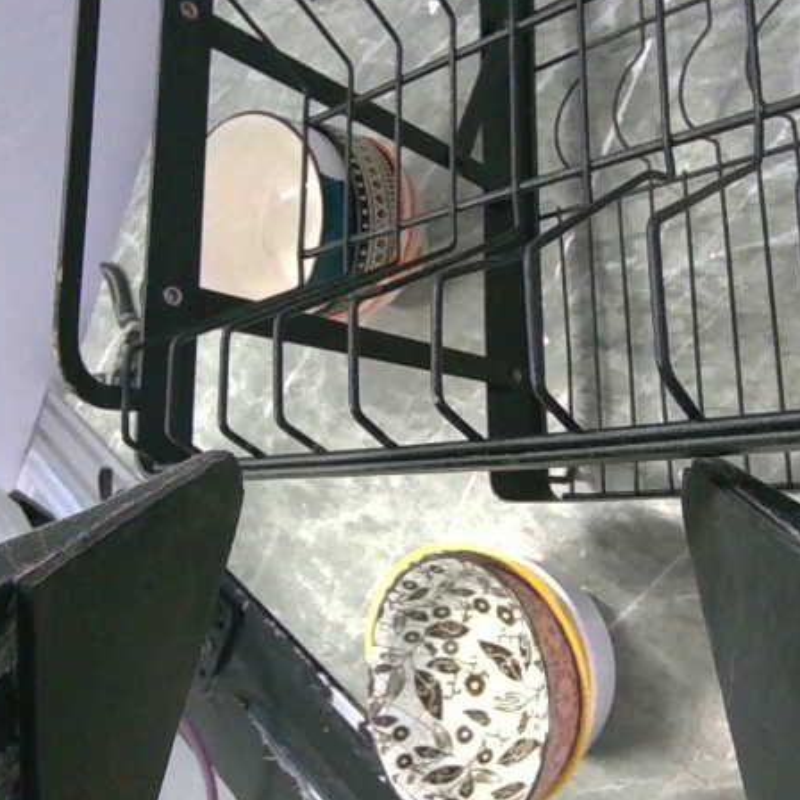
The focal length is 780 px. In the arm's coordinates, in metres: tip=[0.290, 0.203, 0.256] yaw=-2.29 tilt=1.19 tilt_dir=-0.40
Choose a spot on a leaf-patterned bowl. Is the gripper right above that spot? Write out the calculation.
Leaf-patterned bowl: at (470, 679)
Where the gripper would land: (490, 471)
Offset right in the picture ~ -0.163 m
Offset up in the picture ~ -0.084 m
Picture right, in the arm's axes = (cos(yaw), sin(yaw)) = (cos(-2.29), sin(-2.29)) = (-0.659, -0.752)
Picture up, in the arm's axes = (-sin(yaw), cos(yaw)) = (0.752, -0.659)
Move = offset right * picture right + offset up * picture up = -0.163 * (-0.659, -0.752) + (-0.084) * (0.752, -0.659) = (0.044, 0.178) m
New position = tip + move = (0.290, 0.203) + (0.044, 0.178) = (0.334, 0.381) m
Distance to move = sqrt(0.044**2 + 0.178**2) = 0.183 m
Lined up (within 0.02 m)? 0.183 >= 0.02, so no
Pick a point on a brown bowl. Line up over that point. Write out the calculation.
Brown bowl: at (258, 215)
Where the gripper would land: (490, 471)
Offset right in the picture ~ -0.244 m
Offset up in the picture ~ 0.154 m
Picture right, in the arm's axes = (cos(yaw), sin(yaw)) = (cos(-2.29), sin(-2.29)) = (-0.659, -0.752)
Picture up, in the arm's axes = (-sin(yaw), cos(yaw)) = (0.752, -0.659)
Move = offset right * picture right + offset up * picture up = -0.244 * (-0.659, -0.752) + 0.154 * (0.752, -0.659) = (0.277, 0.082) m
New position = tip + move = (0.290, 0.203) + (0.277, 0.082) = (0.567, 0.285) m
Distance to move = sqrt(0.277**2 + 0.082**2) = 0.289 m
Already lined up (within 0.02 m)? 0.289 >= 0.02, so no
